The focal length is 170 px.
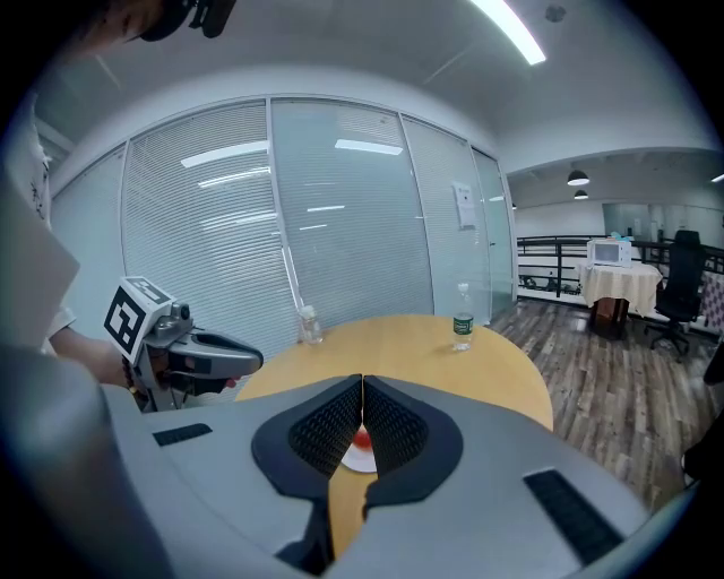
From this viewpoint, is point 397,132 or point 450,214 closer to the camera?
point 397,132

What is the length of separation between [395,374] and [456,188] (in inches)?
71.64

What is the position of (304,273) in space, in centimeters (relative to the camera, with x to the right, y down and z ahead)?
(-34.8, -10.4, 98.7)

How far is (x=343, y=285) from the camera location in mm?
1096

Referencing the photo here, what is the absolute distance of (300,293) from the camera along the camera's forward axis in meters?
0.989

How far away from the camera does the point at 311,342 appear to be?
79.3 cm

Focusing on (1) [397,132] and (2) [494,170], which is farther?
(2) [494,170]

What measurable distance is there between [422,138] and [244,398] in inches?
85.21

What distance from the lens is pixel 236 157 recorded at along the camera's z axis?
71.6 centimetres

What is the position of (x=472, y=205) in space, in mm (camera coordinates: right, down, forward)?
(1203, -942, 1584)

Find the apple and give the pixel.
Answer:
[362,438]

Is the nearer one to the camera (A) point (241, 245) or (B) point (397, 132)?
(A) point (241, 245)

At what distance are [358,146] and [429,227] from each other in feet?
2.773

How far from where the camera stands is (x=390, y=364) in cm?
55.2

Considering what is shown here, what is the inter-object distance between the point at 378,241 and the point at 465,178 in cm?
139.5

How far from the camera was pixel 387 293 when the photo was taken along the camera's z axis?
124.3cm

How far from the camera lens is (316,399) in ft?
0.246

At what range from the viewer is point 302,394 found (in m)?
0.080
